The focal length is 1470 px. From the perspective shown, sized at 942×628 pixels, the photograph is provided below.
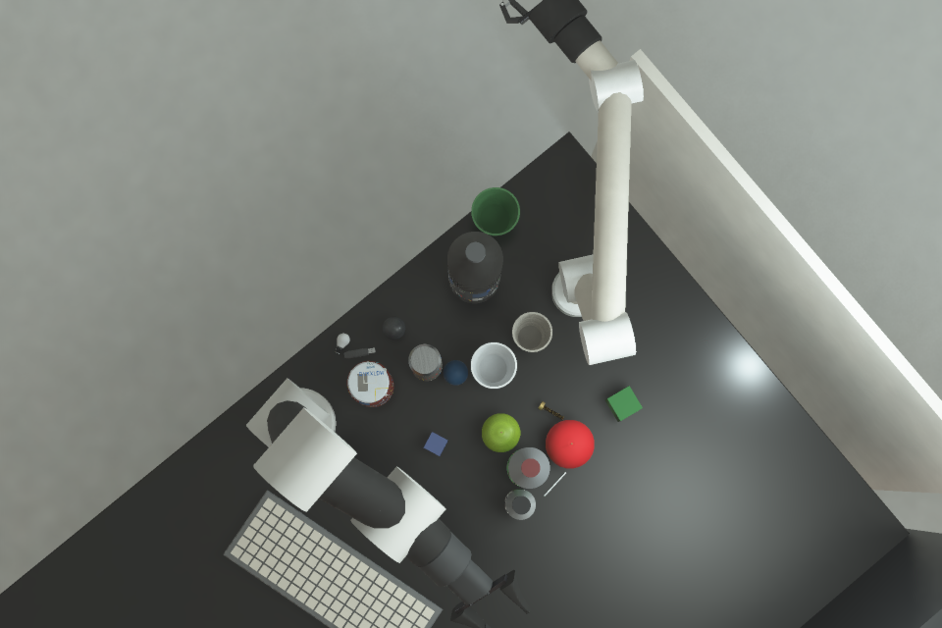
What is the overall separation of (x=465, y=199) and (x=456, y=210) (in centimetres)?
3.1

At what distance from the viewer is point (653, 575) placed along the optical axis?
8.126ft

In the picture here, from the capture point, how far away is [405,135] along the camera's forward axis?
3301 millimetres

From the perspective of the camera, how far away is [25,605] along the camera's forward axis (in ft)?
8.098

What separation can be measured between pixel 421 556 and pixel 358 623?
0.482m

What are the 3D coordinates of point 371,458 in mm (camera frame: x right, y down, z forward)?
(-169, 246, 2496)

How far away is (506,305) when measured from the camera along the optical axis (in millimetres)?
2524

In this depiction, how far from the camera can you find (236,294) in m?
3.262

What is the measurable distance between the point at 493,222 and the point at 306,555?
65.0 cm

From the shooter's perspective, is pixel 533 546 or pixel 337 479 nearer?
pixel 337 479

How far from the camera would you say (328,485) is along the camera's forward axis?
1869mm

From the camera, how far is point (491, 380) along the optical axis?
98.68 inches

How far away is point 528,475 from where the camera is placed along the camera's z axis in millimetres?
2326

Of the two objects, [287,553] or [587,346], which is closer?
[587,346]

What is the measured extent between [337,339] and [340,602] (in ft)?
1.461

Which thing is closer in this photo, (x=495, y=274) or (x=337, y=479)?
(x=337, y=479)

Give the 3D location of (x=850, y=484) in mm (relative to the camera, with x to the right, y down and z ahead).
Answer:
(645, 290, 2494)
